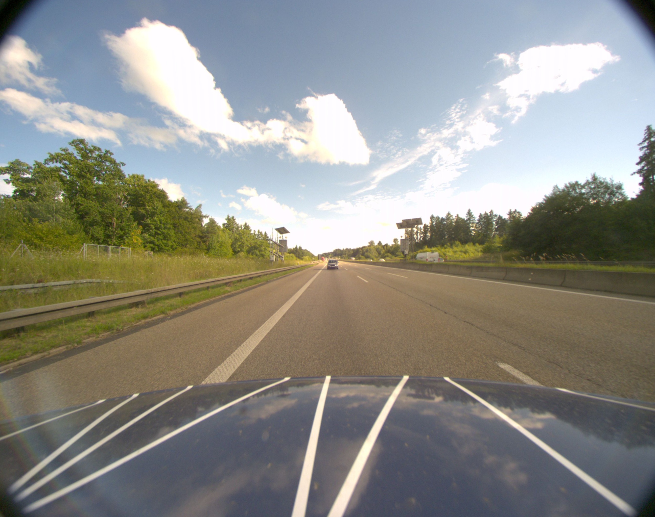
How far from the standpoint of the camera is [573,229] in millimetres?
30362

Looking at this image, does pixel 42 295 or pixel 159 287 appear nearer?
pixel 42 295

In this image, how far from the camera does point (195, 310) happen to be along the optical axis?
27.1ft

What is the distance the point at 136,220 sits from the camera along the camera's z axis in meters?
50.6

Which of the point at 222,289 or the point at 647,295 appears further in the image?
the point at 222,289

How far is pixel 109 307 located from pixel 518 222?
50680mm

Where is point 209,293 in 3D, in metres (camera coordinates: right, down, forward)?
(-5.63, 1.55, 10.82)

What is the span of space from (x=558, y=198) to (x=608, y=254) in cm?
905

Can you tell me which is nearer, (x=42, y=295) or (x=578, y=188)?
(x=42, y=295)

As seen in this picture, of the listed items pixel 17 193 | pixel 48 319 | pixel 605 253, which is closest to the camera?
pixel 48 319

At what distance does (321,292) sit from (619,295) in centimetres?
1160

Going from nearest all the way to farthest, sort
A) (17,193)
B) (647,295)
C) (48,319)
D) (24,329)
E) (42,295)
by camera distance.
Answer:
1. (24,329)
2. (48,319)
3. (42,295)
4. (647,295)
5. (17,193)

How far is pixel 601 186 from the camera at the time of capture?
31.6 m

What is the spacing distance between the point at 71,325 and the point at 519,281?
1854cm

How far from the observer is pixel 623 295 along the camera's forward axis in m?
8.40

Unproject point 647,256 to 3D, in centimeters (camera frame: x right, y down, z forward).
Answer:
(3438, -51, 2483)

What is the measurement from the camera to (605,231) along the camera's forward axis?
28.1 meters

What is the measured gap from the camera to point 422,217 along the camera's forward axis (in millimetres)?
32419

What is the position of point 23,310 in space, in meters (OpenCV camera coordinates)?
(-8.19, 1.32, 6.18)

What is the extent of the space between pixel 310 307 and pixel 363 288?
542 centimetres

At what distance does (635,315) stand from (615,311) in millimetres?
522

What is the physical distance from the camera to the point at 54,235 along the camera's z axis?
15590 millimetres

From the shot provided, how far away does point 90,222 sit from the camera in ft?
134
